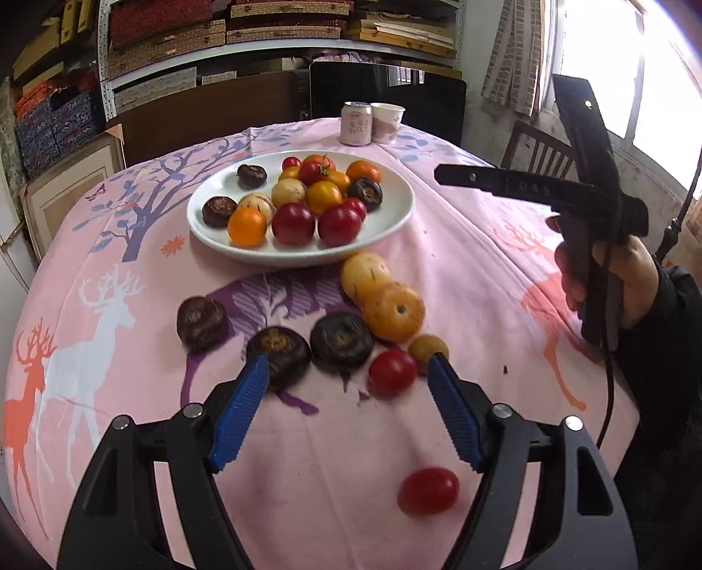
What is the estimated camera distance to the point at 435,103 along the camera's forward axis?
3.918 ft

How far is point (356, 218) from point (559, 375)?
226 mm

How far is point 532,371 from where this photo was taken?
0.17m

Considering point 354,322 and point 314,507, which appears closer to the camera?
point 314,507

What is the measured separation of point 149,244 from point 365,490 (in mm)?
327

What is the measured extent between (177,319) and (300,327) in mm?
96

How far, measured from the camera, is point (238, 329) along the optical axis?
194 mm

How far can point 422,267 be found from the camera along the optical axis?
251 mm

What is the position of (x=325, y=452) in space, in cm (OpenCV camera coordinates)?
(-1.3, 9.6, 13.7)

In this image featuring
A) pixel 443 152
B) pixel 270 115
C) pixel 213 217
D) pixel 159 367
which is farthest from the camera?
pixel 270 115

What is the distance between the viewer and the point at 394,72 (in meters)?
1.00

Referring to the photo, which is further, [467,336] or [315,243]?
[315,243]

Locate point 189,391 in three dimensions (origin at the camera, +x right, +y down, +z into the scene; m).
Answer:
(-0.109, 0.071, 0.154)

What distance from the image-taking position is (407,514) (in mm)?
110

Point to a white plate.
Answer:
(395, 219)

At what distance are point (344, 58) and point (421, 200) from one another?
3.916 feet

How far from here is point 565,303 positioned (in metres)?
0.22

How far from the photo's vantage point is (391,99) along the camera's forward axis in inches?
43.22
